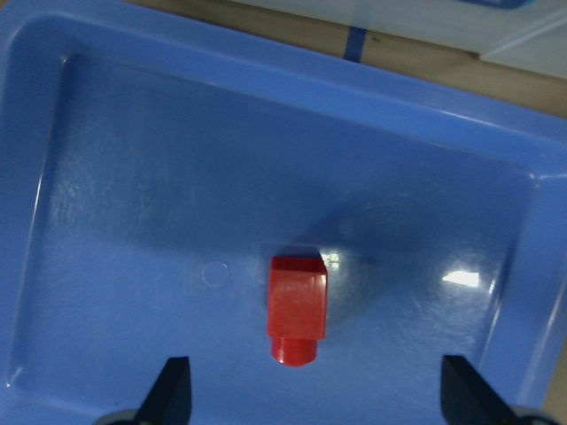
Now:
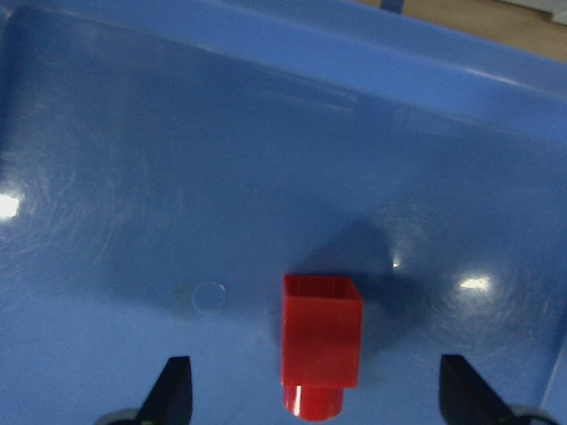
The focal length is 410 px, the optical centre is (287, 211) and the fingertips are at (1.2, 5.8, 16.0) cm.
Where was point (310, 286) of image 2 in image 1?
[292, 265]
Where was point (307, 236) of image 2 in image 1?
[291, 226]
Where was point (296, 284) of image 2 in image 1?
[281, 264]
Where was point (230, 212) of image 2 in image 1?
[231, 208]
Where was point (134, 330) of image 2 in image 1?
[157, 298]
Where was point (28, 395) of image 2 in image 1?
[74, 347]
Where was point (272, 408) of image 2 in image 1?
[264, 361]
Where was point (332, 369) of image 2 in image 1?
[306, 325]
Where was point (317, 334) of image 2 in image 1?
[295, 298]
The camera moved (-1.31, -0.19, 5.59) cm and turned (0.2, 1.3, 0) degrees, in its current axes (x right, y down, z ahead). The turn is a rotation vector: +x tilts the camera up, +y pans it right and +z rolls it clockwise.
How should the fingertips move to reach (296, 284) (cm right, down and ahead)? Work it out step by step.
In image 1: (281, 264)
Lens distortion: small
With the camera's turn undone = (281, 264) rotated by (-0.2, -1.3, 0) degrees = (272, 265)
Parallax in x = 272 − 296 = -24 px
Pixels from centre = 272 − 287 = -15 px
Depth = (focal length × move right − pixels from centre × move ahead) ÷ parallax = (410 × (-1.31) − (-15) × 5.59) ÷ (-24) = (-537.1 − (-83.85)) ÷ (-24) = -453.25 ÷ (-24) = 18.9 cm
Right of the camera = (x − centre x) × depth ÷ focal length = (296 − 287) × 18.9 ÷ 410 = 0.4 cm
Down from the camera = (y − centre y) × depth ÷ focal length = (284 − 211) × 18.9 ÷ 410 = 3.4 cm
From the fingertips = (right, down, depth) − fingertips = (0.4, 3.4, 18.9) − (1.2, 5.8, 16.0) = (-0.8, -2.4, 2.9) cm
Between the fingers? no
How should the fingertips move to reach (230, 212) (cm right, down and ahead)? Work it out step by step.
In image 1: (231, 208)
Lens distortion: small
With the camera's turn undone = (231, 208) rotated by (-0.2, -1.3, 0) degrees = (221, 209)
Parallax in x = 221 − 230 = -9 px, too small to triangulate
Estimated depth ≈ 18.8 cm
Right of the camera = (x − centre x) × depth ÷ focal length = (230 − 287) × 18.8 ÷ 410 = -2.6 cm
Down from the camera = (y − centre y) × depth ÷ focal length = (212 − 211) × 18.8 ÷ 410 = 0.0 cm
From the fingertips = (right, down, depth) − fingertips = (-2.6, 0.0, 18.8) − (1.2, 5.8, 16.0) = (-3.8, -5.8, 2.8) cm
Between the fingers? no
